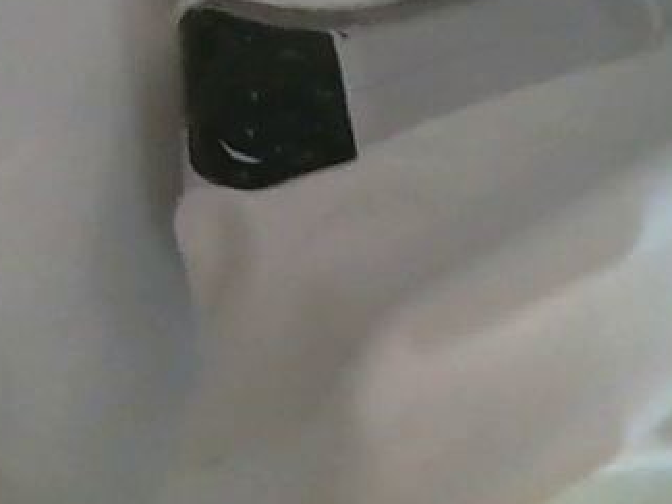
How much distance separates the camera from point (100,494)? about 14.5 centimetres
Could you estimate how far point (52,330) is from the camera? about 14.6 centimetres
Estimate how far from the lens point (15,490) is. about 13.9 centimetres
